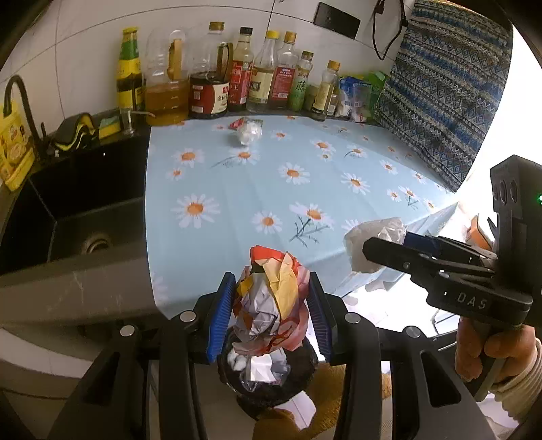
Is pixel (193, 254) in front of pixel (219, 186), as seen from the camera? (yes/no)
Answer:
Yes.
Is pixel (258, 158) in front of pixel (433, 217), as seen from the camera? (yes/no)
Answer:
Yes.
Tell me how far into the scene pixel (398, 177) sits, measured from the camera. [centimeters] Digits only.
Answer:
46.8
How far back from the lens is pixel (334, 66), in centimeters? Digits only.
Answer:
44.0
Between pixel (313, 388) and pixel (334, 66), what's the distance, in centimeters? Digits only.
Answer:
86.6
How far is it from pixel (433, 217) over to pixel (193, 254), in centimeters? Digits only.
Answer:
58.3
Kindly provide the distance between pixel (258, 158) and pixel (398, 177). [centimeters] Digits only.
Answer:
36.8
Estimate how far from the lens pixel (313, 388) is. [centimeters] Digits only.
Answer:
41.1
